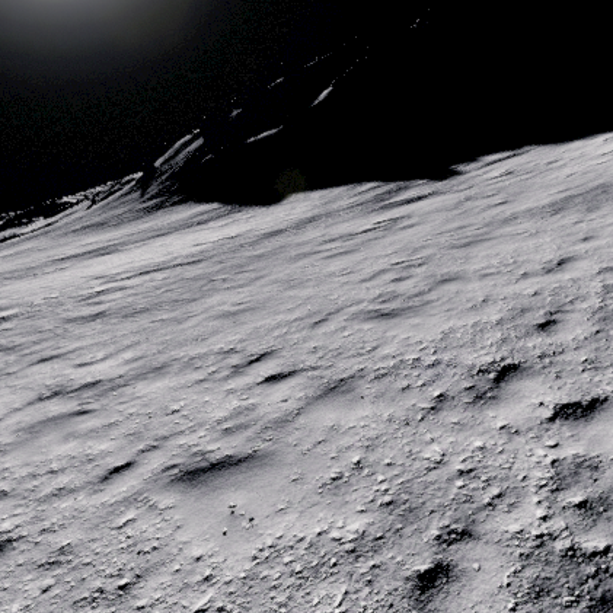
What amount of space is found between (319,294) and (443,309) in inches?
137

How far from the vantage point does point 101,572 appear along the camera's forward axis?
458 centimetres

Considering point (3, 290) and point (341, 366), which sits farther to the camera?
point (3, 290)

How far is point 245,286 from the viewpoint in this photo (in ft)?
43.7

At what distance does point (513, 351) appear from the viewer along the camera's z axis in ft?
19.4

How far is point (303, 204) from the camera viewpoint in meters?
28.1

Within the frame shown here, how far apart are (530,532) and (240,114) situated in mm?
69324

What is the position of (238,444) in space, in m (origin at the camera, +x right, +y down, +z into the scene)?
(-0.78, 1.61, 5.84)

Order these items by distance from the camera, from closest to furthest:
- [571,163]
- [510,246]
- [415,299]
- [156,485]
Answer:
[156,485] < [415,299] < [510,246] < [571,163]

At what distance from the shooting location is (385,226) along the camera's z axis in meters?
16.1

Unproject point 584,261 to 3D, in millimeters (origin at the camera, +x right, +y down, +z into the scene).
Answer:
(5146, -839, 8080)

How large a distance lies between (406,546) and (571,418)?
2.10 m

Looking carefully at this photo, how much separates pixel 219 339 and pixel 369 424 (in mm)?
4917

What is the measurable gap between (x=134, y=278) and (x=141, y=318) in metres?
6.83

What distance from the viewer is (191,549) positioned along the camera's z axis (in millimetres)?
4492

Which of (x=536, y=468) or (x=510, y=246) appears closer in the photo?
(x=536, y=468)

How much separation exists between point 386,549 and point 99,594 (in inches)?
96.5

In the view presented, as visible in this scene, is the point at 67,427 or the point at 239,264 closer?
the point at 67,427

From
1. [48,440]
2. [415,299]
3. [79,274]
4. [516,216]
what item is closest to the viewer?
[48,440]

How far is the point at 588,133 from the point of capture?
1938 centimetres

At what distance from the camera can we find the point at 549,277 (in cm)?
785

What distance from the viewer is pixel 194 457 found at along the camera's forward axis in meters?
5.87

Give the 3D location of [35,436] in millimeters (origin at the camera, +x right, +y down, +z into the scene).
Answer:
(-4071, 1920, 7796)
